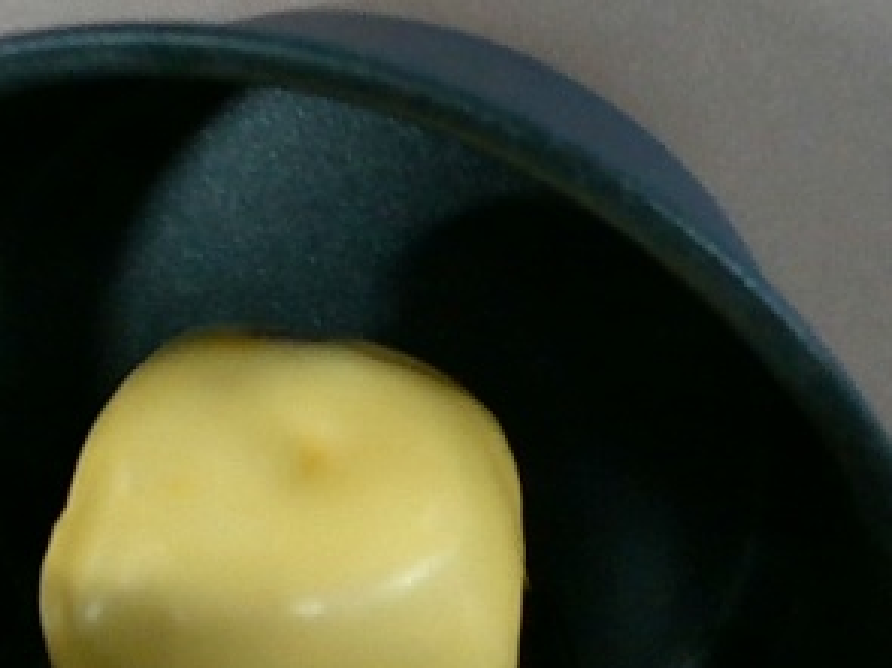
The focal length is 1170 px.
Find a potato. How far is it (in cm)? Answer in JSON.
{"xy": [288, 654], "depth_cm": 12.7}
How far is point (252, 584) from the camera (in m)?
0.128
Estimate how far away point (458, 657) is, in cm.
13.0
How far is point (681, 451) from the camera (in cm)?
20.4
